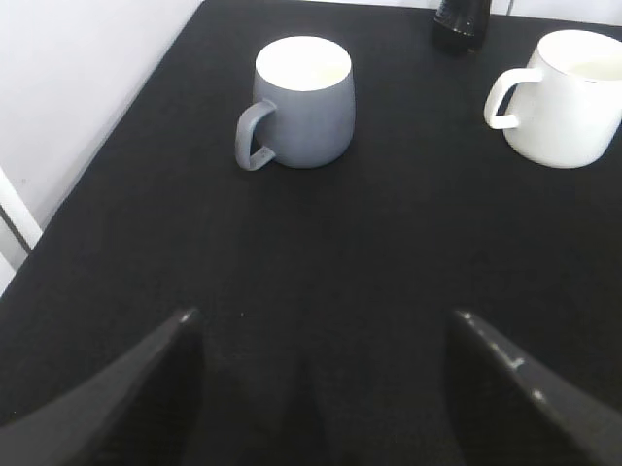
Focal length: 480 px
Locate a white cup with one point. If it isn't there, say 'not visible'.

(x=569, y=96)

